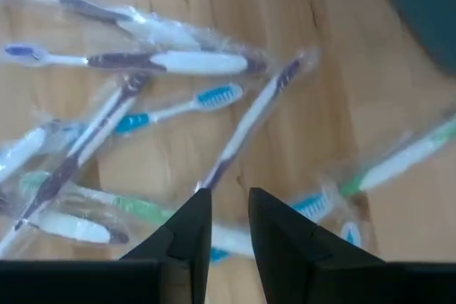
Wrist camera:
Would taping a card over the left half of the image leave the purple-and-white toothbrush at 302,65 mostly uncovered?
yes
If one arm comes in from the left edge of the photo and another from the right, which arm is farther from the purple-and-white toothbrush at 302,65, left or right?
left
